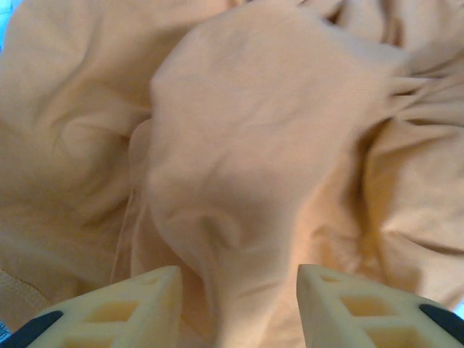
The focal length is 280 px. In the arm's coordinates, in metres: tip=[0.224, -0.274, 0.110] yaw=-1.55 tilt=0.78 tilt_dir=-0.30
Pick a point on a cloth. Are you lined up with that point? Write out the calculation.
Cloth: at (237, 143)
Spot straight below the gripper: (221, 273)
Offset right in the picture ≈ 0.003 m
Offset up in the picture ≈ 0.051 m
Picture right, in the arm's axes = (cos(yaw), sin(yaw)) = (cos(-1.55), sin(-1.55)) = (0.021, -1.000)
Picture up, in the arm's axes = (-sin(yaw), cos(yaw)) = (1.000, 0.021)
Move = offset right × picture right + offset up × picture up = 0.003 × (0.021, -1.000) + 0.051 × (1.000, 0.021) = (0.051, -0.002) m
Target = tip + move = (0.224, -0.274) + (0.051, -0.002) = (0.275, -0.276) m
Length of the move = √(0.051² + (-0.002)²) = 0.051 m
Lined up (within 0.02 m)? 0.051 ≥ 0.02, so no
